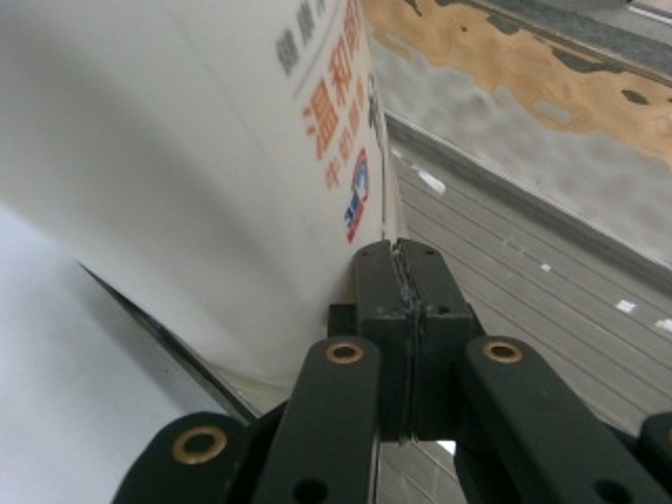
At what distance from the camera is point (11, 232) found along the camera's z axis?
227 mm

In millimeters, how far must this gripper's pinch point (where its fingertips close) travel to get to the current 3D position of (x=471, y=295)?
83

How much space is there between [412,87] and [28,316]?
0.201 meters

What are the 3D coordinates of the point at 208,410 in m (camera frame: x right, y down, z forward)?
(-0.047, 0.059, 0.172)

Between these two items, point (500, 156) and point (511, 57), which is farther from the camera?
point (500, 156)

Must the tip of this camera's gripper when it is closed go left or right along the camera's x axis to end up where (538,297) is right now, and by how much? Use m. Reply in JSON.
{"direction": "right", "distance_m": 0.068}

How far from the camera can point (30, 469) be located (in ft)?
0.556

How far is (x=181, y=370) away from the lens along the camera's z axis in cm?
18.2

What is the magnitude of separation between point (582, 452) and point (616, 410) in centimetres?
13.1

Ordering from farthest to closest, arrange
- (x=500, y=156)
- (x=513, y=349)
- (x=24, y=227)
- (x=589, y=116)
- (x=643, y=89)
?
1. (x=24, y=227)
2. (x=500, y=156)
3. (x=589, y=116)
4. (x=643, y=89)
5. (x=513, y=349)

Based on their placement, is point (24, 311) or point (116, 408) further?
point (24, 311)

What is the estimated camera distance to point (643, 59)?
1161 mm

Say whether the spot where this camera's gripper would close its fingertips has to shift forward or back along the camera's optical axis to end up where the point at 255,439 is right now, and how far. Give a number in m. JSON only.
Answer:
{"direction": "back", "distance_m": 0.053}

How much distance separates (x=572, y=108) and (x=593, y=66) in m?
0.018

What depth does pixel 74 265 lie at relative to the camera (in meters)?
0.212

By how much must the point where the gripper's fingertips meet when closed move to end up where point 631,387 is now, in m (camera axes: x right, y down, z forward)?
(0.093, 0.043, 0.048)

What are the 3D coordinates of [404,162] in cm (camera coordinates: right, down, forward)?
(3.3, -4.3, 22.1)

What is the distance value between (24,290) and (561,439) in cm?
22.8

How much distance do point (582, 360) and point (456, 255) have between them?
6.2 centimetres

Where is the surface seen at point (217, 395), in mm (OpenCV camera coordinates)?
(-45, 54, 174)

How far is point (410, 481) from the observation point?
0.152 meters

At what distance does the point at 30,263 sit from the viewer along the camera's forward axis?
216mm

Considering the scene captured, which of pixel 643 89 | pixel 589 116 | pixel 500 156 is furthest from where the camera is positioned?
pixel 500 156

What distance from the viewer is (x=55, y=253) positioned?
0.713 ft

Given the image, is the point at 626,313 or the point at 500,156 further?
the point at 500,156

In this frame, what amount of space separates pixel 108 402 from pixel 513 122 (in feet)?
0.644

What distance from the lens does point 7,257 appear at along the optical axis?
219 mm
